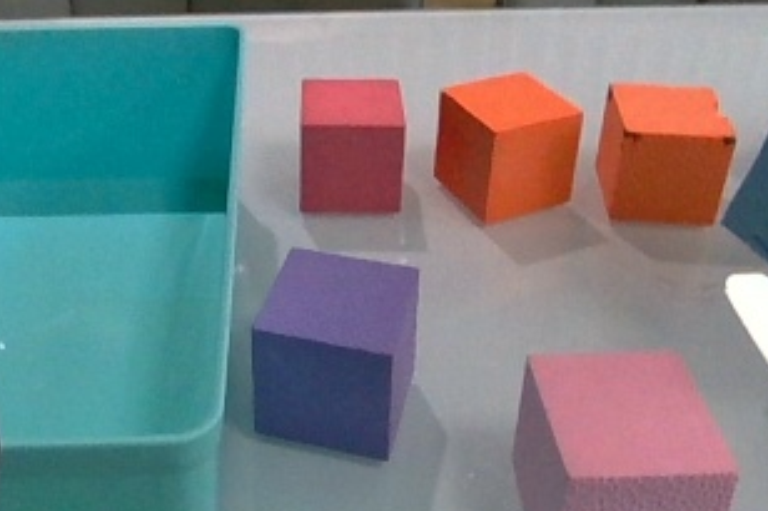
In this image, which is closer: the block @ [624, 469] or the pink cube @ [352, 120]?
The block is closest.
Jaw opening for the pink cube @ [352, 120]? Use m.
Around 0.057 m across.
